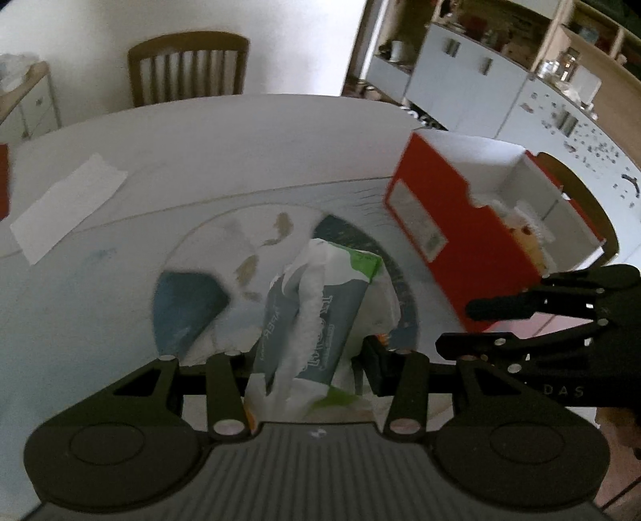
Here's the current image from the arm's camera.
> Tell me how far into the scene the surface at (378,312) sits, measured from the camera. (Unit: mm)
128
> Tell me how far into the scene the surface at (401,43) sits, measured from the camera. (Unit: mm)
2213
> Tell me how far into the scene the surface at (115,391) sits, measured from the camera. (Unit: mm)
65
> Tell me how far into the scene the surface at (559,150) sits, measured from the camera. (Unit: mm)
1295
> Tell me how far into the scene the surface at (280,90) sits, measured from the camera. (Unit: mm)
1158
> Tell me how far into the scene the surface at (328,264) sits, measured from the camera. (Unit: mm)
121
